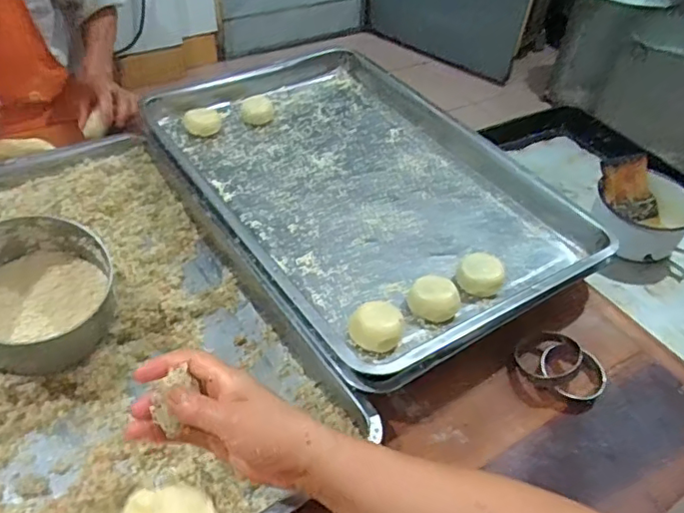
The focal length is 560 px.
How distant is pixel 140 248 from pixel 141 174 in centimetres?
14.4

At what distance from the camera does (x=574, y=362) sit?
59.7 cm

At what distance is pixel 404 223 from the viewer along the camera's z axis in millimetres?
714

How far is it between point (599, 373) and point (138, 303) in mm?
496

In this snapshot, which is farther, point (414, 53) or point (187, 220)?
point (414, 53)

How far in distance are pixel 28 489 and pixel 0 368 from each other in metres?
0.116

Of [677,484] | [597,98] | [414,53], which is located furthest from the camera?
[414,53]

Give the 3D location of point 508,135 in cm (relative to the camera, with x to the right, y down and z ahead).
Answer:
(36.2, -26.3, 121.0)

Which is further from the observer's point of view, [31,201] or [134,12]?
[134,12]

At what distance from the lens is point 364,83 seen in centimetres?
94.1

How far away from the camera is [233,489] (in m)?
0.486

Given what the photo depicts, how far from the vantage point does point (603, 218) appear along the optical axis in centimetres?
88.5

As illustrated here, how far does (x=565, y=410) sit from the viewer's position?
1.879 ft

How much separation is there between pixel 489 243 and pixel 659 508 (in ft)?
1.066

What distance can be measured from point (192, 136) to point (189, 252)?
228 millimetres

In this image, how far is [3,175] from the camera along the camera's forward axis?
0.725 m

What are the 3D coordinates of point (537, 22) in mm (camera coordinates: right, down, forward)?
(810, -969, 2308)

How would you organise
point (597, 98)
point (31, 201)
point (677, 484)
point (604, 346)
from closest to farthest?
point (677, 484), point (604, 346), point (31, 201), point (597, 98)

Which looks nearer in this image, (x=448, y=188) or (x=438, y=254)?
(x=438, y=254)

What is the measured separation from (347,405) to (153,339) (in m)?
0.221

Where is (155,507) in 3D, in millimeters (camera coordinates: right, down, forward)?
(-130, 175, 390)

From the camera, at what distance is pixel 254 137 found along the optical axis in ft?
2.745

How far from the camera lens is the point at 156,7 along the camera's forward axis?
2019mm
